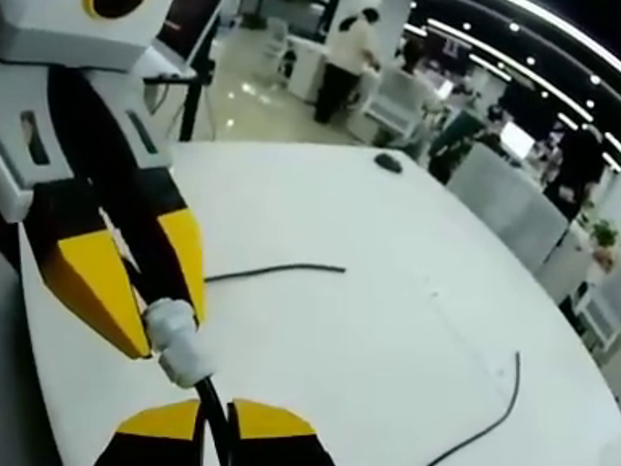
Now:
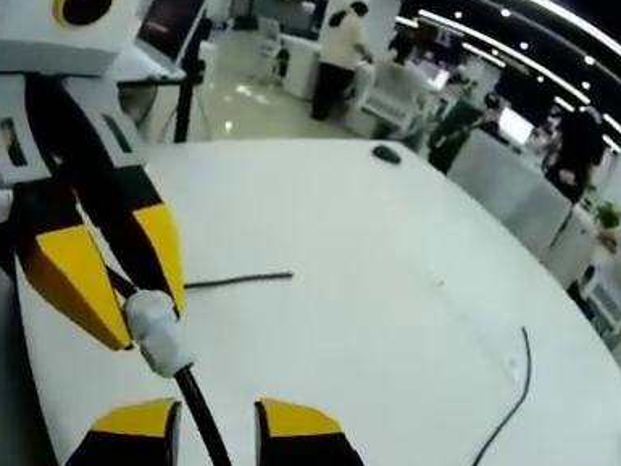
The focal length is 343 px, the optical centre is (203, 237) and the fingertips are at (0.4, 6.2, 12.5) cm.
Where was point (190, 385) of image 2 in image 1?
[210, 394]
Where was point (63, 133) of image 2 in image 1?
[87, 130]
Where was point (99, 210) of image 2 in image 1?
[120, 212]
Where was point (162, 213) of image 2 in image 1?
[186, 219]
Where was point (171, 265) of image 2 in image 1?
[193, 273]
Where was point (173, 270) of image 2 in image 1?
[194, 278]
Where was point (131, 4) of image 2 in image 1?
out of view
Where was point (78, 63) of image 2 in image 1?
[105, 57]
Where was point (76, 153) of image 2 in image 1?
[99, 153]
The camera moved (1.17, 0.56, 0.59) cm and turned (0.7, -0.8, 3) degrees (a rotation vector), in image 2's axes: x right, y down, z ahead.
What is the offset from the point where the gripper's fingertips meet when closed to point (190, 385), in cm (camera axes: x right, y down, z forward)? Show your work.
Same point in image 1: (210, 394)
Lens distortion: small
Corrected for the turn = (210, 394) rotated by (-0.7, 0.8, -3) degrees = (223, 398)
Disparity in x = 223 - 190 = 33 px
Pixels from centre = 223 - 203 = 20 px
Depth = (focal length * move right - pixels from centre * move ahead) / disparity = (343 * 1.17 - 20 * 0.59) / 33 = (401.31 - 11.8) / 33 = 389.51 / 33 = 11.8 cm
Right of the camera: about -0.5 cm
Down from the camera: about 5.4 cm
Offset = (right, down, depth) - fingertips = (-0.5, 5.4, 11.8) - (0.4, 6.2, 12.5) = (-0.9, -0.8, -0.7) cm
Between the fingers? yes
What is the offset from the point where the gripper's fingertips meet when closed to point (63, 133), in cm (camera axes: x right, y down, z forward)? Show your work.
Same point in image 1: (87, 130)
Lens distortion: too large to triangulate
Estimated depth: about 15.2 cm
Right of the camera: about -6.8 cm
Down from the camera: about -5.1 cm
Offset = (right, down, depth) - fingertips = (-6.8, -5.1, 15.2) - (0.4, 6.2, 12.5) = (-7.2, -11.3, 2.7) cm
Between the fingers? no
